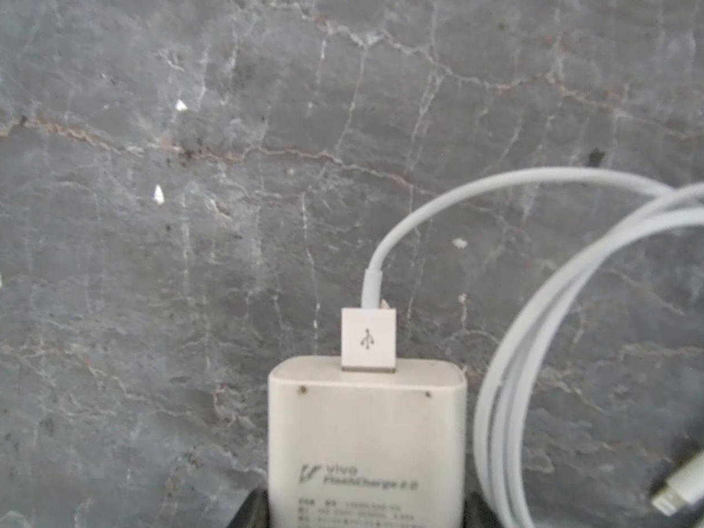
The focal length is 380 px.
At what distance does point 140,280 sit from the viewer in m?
0.12

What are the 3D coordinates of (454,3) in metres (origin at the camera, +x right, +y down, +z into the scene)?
(0.027, -0.064, 0.104)

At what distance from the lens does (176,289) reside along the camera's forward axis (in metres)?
0.11

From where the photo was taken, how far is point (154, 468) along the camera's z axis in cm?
11.4

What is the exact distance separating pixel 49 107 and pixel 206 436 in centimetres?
10.3

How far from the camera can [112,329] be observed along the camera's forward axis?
116 millimetres

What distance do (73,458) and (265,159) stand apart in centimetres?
10.4

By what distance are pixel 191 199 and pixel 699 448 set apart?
0.504 ft

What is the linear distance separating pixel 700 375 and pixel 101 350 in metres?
0.17

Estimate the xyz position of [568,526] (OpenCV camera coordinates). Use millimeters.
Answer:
(60, 68, 97)

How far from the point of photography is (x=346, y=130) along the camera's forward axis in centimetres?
10.8

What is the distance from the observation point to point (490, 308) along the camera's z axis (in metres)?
0.10

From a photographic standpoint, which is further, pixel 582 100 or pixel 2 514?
pixel 2 514

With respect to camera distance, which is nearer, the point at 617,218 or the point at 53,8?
the point at 617,218

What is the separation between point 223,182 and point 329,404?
0.07m

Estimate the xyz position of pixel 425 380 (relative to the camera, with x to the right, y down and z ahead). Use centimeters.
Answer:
(1.6, 2.4, 8.1)

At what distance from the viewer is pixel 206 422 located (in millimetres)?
112

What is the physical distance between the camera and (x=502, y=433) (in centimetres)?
9.9

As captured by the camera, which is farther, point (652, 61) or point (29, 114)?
point (29, 114)

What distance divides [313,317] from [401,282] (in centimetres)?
2.7

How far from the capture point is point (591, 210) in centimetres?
9.8
